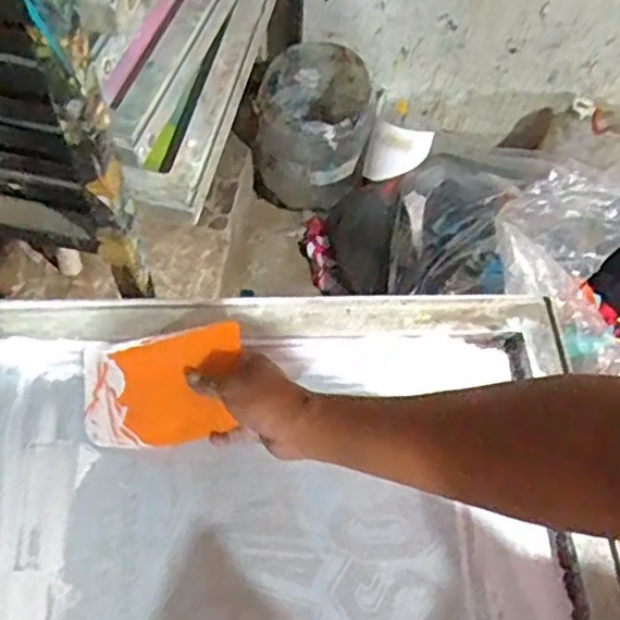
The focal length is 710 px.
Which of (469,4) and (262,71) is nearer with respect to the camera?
(469,4)

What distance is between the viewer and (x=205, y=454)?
0.59 m

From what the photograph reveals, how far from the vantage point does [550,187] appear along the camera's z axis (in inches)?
41.55

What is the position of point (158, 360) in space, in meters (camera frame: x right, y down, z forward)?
(-0.132, 0.044, 0.614)

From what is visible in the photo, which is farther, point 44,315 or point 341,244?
point 341,244

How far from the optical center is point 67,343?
63.3 centimetres

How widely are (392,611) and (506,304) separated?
30.3 cm

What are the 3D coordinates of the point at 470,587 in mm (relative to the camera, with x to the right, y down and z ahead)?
(133, 231, 592)

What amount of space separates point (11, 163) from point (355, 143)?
0.87 meters

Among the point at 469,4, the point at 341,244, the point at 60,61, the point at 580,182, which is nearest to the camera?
the point at 60,61

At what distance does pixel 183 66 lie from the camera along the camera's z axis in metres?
0.65

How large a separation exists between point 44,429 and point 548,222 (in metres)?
0.82

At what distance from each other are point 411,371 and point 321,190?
0.89m

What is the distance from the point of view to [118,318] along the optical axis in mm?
630

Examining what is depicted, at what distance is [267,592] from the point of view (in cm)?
56.7

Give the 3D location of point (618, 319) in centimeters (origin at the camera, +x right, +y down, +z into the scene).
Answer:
(49.6, 1.5, 115.3)

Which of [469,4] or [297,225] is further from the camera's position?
[297,225]

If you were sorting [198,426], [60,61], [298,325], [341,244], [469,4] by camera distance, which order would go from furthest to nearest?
[341,244], [469,4], [298,325], [198,426], [60,61]

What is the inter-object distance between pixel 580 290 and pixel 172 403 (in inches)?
28.98

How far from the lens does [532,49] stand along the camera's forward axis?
1.38 meters

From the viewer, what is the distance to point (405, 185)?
1.42m

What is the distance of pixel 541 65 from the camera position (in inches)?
55.45

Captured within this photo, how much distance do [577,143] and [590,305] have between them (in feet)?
1.56
